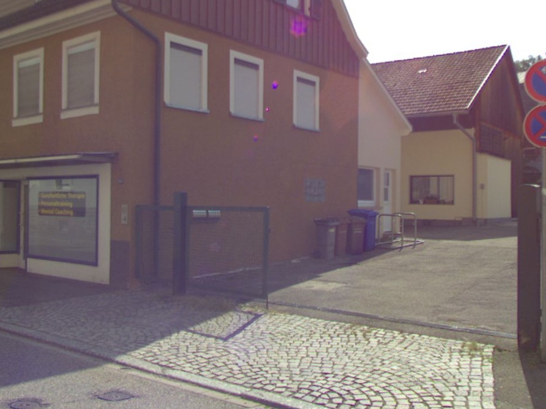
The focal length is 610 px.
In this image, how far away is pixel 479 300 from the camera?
952 cm

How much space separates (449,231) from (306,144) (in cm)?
1231

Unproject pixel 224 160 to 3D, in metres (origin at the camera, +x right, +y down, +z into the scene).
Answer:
(-1.03, -0.92, 12.88)

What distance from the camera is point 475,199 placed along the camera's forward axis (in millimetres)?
26359

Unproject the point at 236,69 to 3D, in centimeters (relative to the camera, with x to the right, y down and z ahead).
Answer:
(-79, -288, 1328)

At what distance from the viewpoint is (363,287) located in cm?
1080

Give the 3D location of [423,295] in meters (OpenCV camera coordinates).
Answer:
(2.43, 1.43, 10.15)

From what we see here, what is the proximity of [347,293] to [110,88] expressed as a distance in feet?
18.4

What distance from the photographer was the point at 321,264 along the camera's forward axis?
14.5 m

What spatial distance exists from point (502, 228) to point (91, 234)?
20083 millimetres

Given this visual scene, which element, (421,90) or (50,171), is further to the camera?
(421,90)

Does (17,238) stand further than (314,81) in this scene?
No

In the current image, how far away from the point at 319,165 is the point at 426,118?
1027 cm

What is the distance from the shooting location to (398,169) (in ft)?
66.8

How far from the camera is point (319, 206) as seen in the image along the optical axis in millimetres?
15956

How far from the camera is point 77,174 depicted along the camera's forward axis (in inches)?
463

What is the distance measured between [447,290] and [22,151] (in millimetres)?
9114

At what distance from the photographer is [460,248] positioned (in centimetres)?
1772

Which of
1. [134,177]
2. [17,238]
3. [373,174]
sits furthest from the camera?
[373,174]

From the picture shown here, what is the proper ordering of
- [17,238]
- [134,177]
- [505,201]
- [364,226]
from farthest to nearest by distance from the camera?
[505,201], [364,226], [17,238], [134,177]

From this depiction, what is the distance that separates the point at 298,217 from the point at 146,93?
5.58 meters

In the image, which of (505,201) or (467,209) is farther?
(505,201)

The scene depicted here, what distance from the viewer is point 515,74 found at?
30.6 meters
